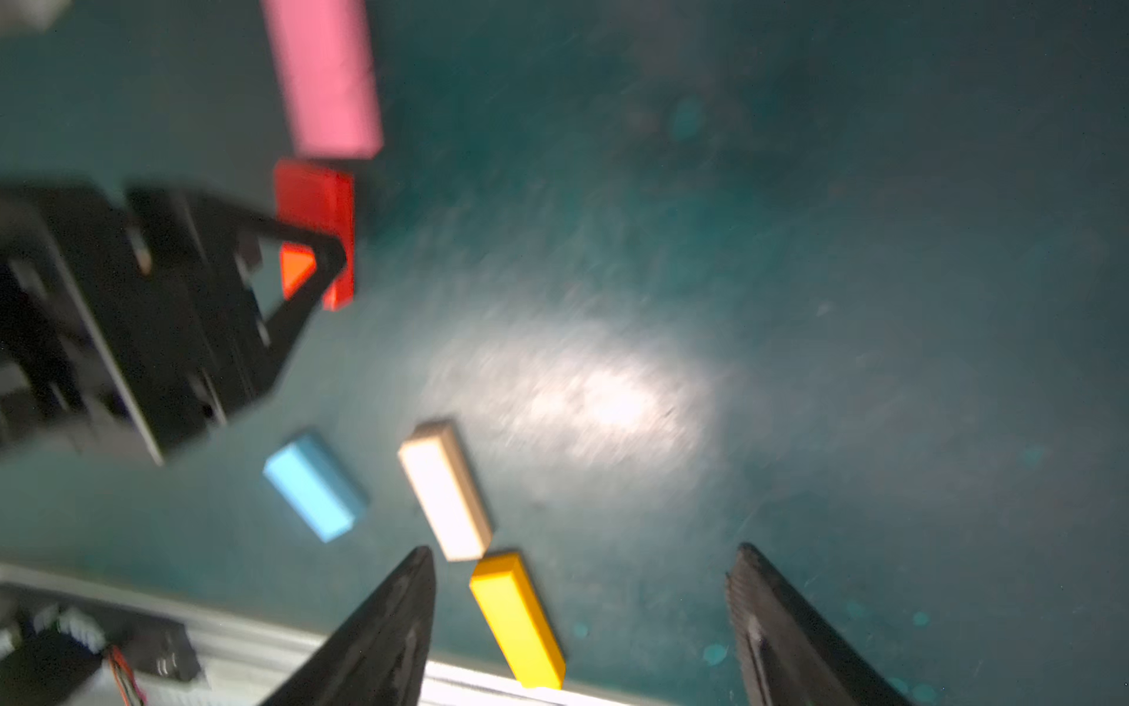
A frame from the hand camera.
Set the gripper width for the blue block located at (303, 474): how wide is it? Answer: 3.8 cm
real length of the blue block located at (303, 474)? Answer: 6.1 cm
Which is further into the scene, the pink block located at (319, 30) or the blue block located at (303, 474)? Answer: the blue block
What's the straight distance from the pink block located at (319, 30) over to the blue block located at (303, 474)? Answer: 21.7 cm
